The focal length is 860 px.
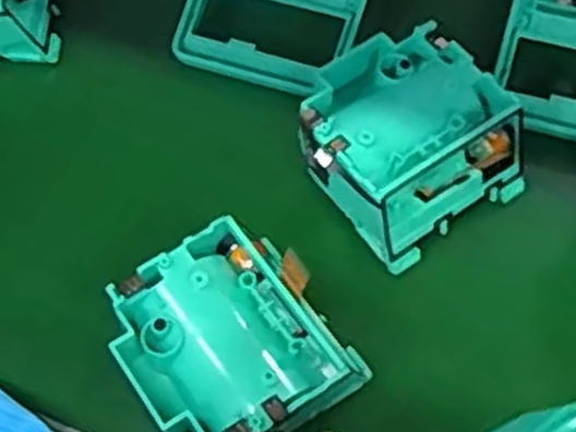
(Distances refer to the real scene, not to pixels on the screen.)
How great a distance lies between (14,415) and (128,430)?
5.2 cm

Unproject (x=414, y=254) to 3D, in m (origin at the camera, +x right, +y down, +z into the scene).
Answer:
(0.051, 0.016, 0.358)

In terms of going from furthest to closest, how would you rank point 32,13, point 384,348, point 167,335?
point 32,13, point 384,348, point 167,335

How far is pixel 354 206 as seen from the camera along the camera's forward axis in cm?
36.1

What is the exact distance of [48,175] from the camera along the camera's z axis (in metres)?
0.37

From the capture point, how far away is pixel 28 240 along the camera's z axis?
0.36 meters

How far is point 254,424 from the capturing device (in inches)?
11.21

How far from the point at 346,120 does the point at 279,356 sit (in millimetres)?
103

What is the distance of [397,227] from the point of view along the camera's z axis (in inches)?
13.77

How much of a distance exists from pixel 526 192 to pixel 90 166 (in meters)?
0.19

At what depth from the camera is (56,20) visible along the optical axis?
40.9 cm

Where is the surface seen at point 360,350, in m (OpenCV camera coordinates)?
(0.028, 0.052, 0.338)

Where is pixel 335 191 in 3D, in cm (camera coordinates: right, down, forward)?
(1.9, -1.0, 36.2)

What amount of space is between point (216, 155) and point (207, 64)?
0.04 metres

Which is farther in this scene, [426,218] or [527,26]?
[527,26]

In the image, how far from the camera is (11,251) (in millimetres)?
360

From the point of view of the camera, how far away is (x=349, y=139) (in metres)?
0.34

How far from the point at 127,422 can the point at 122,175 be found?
0.11 m

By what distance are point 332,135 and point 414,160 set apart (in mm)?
33

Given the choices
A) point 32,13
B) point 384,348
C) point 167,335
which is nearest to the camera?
point 167,335

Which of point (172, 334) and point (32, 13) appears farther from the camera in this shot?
point (32, 13)

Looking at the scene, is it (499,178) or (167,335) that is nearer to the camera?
(167,335)

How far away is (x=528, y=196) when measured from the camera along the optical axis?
37.6 cm
